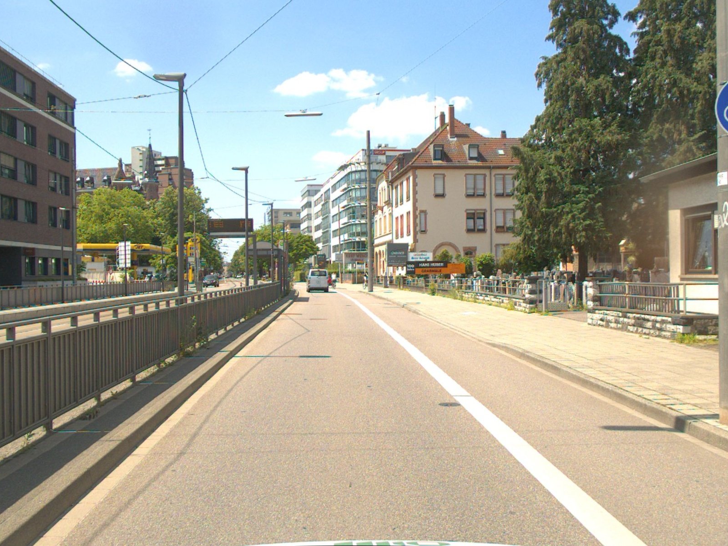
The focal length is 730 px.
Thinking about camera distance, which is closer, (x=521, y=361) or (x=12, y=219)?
(x=521, y=361)

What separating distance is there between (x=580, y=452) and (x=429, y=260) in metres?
55.7

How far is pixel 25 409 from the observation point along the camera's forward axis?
5788 millimetres

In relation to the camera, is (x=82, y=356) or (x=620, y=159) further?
(x=620, y=159)

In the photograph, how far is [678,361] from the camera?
11.6 m

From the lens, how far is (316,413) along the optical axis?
7.80 metres

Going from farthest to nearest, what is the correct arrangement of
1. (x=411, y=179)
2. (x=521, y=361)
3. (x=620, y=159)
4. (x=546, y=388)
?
(x=411, y=179) → (x=620, y=159) → (x=521, y=361) → (x=546, y=388)

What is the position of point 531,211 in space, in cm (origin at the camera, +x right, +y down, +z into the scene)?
(727, -253, 3204)

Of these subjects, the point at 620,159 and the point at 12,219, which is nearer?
the point at 620,159

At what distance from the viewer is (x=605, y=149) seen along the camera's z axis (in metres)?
31.5

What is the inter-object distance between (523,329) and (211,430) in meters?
13.8

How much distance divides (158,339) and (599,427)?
614 cm

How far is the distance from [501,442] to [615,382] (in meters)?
3.56

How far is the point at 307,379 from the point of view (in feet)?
34.4

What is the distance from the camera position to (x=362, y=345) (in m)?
15.9

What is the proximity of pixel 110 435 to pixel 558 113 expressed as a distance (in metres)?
30.7

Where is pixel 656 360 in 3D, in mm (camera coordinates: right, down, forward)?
(5008, 1424, 12656)

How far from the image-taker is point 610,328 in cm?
1737

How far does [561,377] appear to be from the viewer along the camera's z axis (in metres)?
11.0

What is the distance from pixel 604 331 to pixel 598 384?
329 inches

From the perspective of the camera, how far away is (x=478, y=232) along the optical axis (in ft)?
240

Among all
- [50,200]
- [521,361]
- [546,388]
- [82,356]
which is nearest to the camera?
[82,356]

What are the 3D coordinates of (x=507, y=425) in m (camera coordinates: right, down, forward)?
(1.42, 1.44, 7.32)
